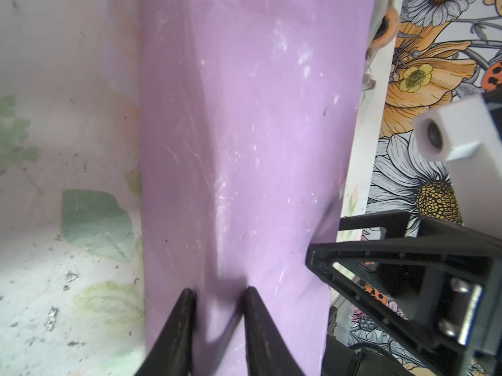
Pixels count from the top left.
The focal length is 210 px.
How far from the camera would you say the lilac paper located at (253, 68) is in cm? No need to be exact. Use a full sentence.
The lilac paper located at (253, 68) lies at roughly 7 cm from the camera.
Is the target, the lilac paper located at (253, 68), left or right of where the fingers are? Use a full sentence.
Relative to the end effector, the lilac paper located at (253, 68) falls on the right.
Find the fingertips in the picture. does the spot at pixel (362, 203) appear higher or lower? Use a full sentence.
In the picture, the spot at pixel (362, 203) appears higher than the fingertips.
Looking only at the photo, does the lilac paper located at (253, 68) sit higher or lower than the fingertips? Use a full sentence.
The lilac paper located at (253, 68) is higher in the photo.
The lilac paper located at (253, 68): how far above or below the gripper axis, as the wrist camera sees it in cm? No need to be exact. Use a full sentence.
In the end effector frame, the vertical misalignment between the approach axis and the lilac paper located at (253, 68) is 9 cm up.
